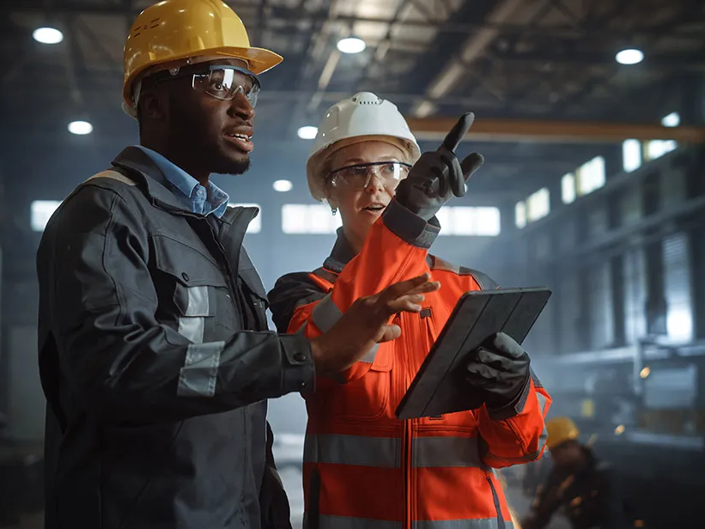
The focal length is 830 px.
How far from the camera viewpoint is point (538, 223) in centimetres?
2129

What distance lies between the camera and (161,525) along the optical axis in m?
1.60

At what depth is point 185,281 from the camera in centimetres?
171

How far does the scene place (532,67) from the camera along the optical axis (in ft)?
50.9

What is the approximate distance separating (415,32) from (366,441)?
13020mm

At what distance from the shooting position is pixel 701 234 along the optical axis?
17.1 m

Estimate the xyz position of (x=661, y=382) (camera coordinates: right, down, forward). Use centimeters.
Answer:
(631, 241, 1685)

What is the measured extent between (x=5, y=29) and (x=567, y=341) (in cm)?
1545

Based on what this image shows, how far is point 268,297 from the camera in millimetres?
2469

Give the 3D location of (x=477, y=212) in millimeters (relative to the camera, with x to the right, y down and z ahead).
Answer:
(2918, -1208, 19302)

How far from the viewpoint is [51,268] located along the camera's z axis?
1.56 m

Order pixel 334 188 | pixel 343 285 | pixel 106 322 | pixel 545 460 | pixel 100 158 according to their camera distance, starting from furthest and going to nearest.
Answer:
pixel 100 158
pixel 545 460
pixel 334 188
pixel 343 285
pixel 106 322

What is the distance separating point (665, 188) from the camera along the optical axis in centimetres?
1803

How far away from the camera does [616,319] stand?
20.4 m

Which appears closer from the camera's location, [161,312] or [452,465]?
[161,312]

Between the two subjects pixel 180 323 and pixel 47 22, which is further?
pixel 47 22

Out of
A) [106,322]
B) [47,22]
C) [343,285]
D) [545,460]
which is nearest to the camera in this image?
[106,322]

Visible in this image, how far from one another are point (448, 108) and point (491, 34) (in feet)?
11.1

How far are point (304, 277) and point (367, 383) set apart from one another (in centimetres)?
43

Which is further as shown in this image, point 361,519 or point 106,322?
point 361,519

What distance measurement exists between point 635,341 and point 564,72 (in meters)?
6.08

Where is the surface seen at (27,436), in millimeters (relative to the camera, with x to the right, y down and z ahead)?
(-5197, 2758, 13441)

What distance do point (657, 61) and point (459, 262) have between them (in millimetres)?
5776
